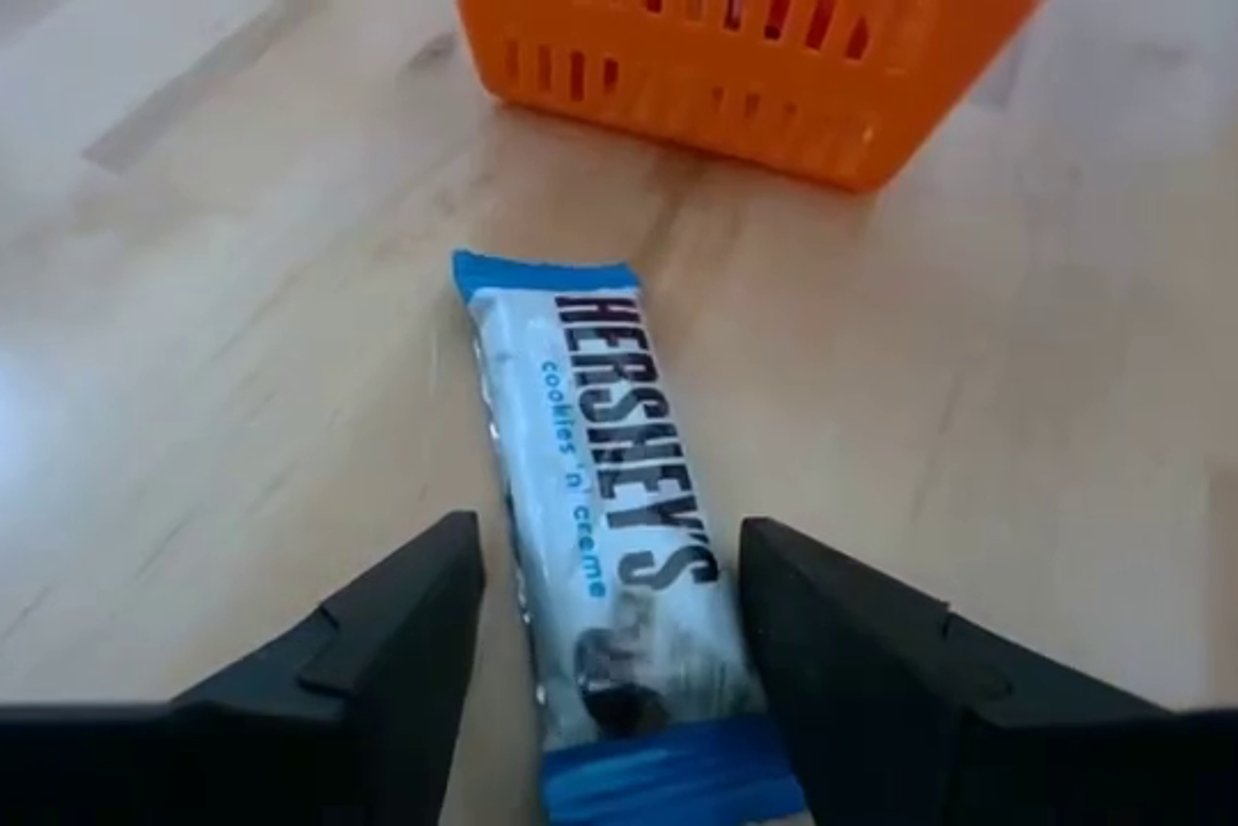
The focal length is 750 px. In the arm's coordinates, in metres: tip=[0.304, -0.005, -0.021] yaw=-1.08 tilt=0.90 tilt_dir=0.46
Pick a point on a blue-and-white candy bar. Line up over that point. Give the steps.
Blue-and-white candy bar: at (610, 517)
Where the gripper would land: (611, 550)
Offset right in the picture: about -0.002 m
Offset up in the picture: about -0.001 m
Picture right, in the arm's axes = (cos(yaw), sin(yaw)) = (cos(-1.08), sin(-1.08)) = (0.471, -0.882)
Picture up, in the arm's axes = (-sin(yaw), cos(yaw)) = (0.882, 0.471)
Move = offset right * picture right + offset up * picture up = -0.002 * (0.471, -0.882) + (-0.001) * (0.882, 0.471) = (-0.002, 0.001) m
New position = tip + move = (0.304, -0.005) + (-0.002, 0.001) = (0.302, -0.004) m
Distance to move = sqrt((-0.002)^2 + 0.001^2) = 0.002 m
Lined up already (within 0.02 m)? 0.002 < 0.02, so yes
